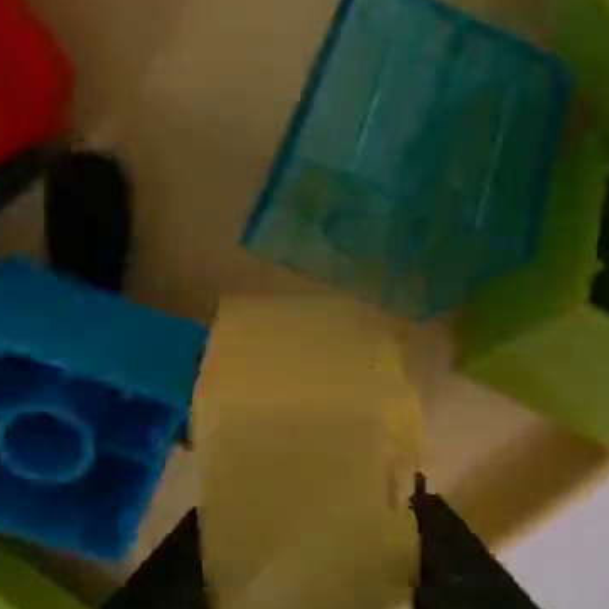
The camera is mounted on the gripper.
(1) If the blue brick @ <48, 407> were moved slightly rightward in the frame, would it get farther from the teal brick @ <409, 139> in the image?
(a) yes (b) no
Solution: (b) no
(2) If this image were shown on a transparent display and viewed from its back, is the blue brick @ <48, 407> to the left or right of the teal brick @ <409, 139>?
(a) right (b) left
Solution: (a) right
